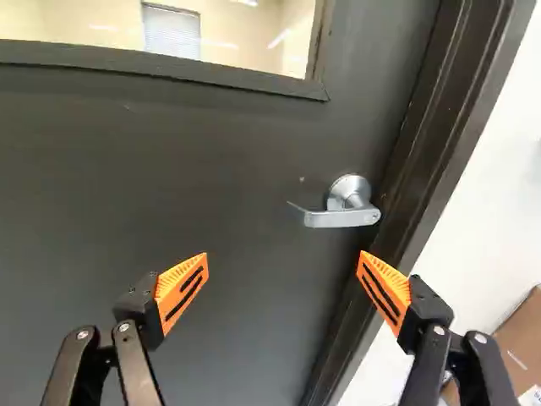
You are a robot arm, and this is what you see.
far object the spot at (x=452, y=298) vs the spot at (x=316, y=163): the spot at (x=452, y=298)
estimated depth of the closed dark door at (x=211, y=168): 0.292 m
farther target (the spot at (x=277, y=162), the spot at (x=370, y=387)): the spot at (x=370, y=387)
